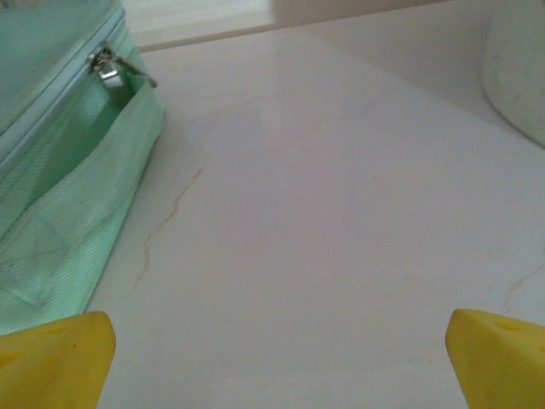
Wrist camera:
> Tell me the distance from the viewpoint to the surface at (530, 360). Reply in plain English.
That's 6.4 centimetres.
> How far does the surface at (184, 122) lie from the point of view of this shot? Reply in plain English.
Around 28.3 centimetres.
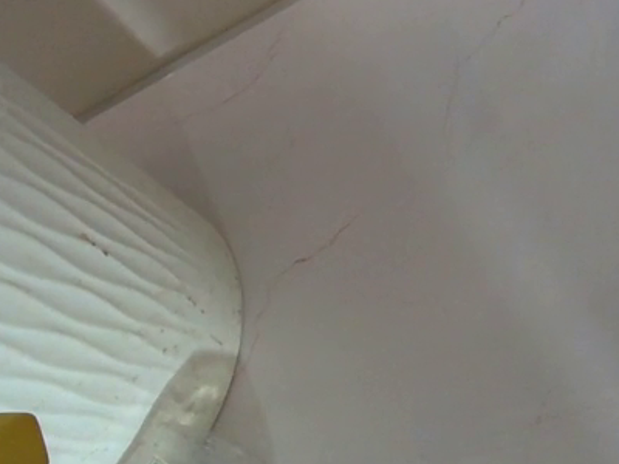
> Tell me the distance from the viewpoint to the surface at (214, 198). Reply in plain English.
That's 43.5 centimetres.
> How far does the surface at (251, 384) lie from the point of view of this shot? Reply in plain English.
Around 35.0 centimetres.
